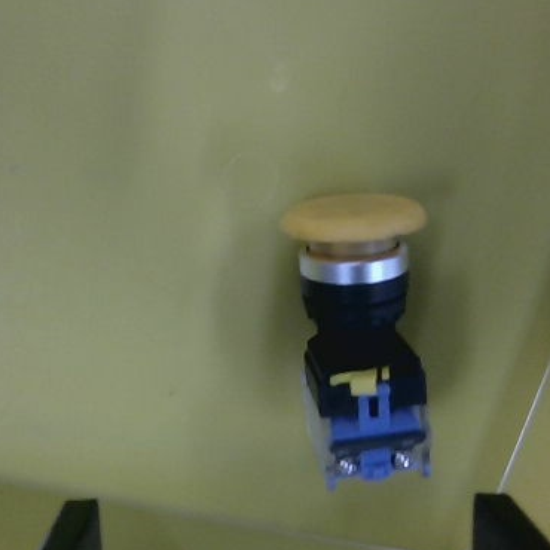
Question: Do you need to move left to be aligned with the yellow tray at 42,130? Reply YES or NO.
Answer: YES.

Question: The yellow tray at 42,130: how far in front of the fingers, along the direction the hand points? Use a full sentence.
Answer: In the gripper's forward direction, the gap from the tips to the yellow tray at 42,130 measures 4.3 cm.

